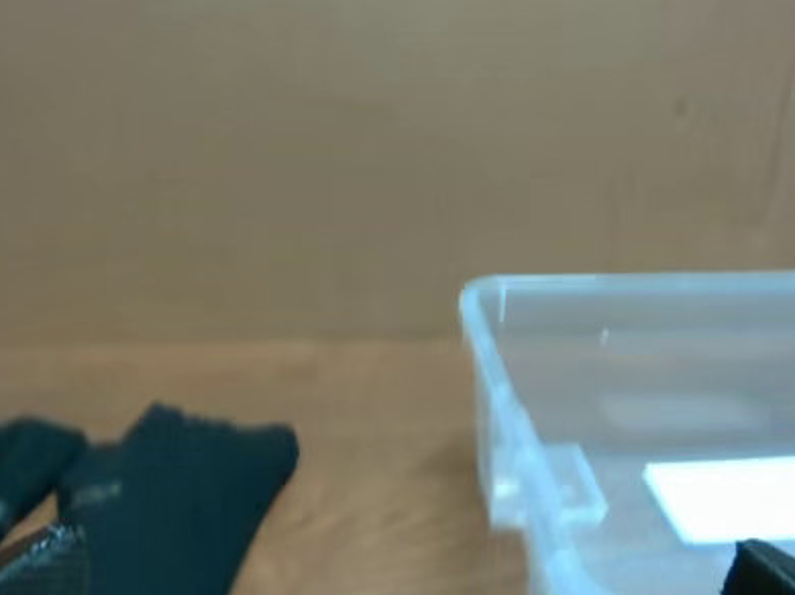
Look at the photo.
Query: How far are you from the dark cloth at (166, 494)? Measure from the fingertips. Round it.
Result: Approximately 33 cm
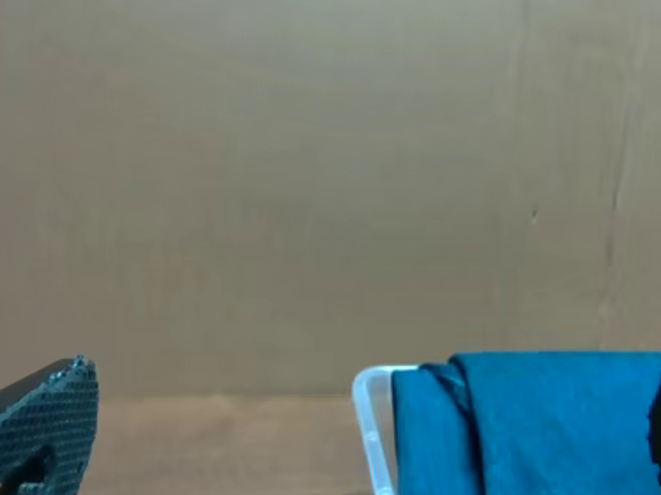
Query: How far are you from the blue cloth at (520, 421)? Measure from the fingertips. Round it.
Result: Approximately 31 cm
